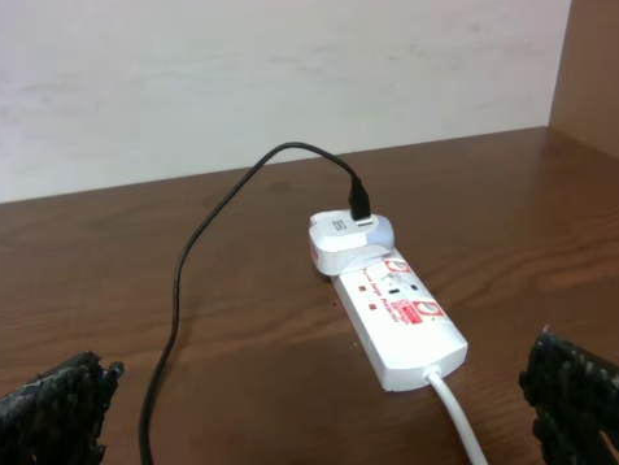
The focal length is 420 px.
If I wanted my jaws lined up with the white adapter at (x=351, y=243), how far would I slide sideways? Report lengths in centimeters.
right by 3.8 cm
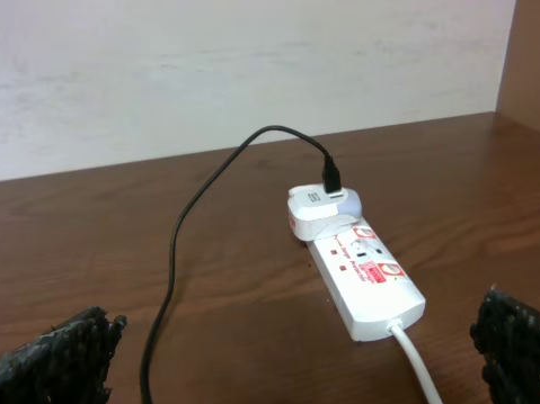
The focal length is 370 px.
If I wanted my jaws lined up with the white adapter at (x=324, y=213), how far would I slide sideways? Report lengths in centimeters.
right by 3.8 cm
